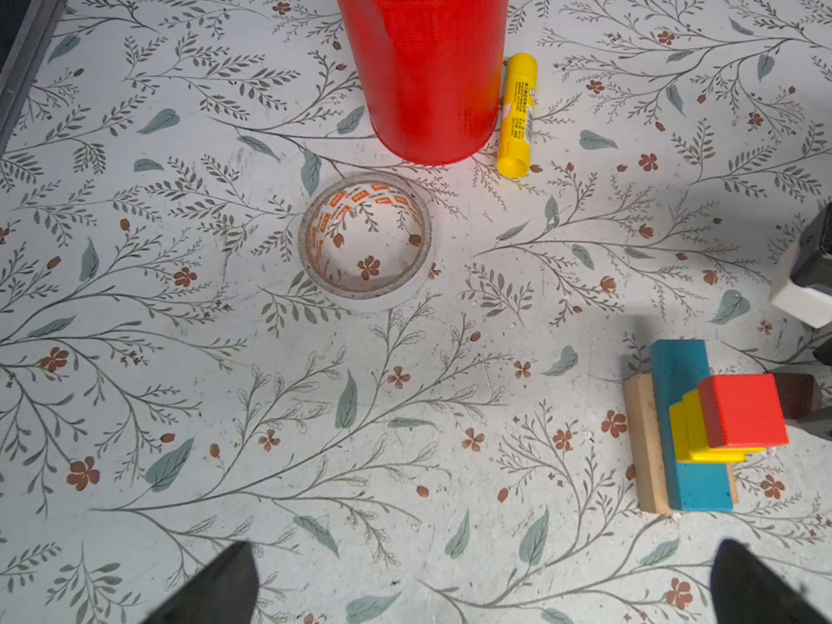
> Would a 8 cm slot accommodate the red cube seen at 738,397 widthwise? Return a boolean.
true
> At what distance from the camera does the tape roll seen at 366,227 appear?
34.4 cm
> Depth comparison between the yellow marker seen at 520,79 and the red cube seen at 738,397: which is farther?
the yellow marker
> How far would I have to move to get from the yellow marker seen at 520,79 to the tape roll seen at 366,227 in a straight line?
16.3 cm
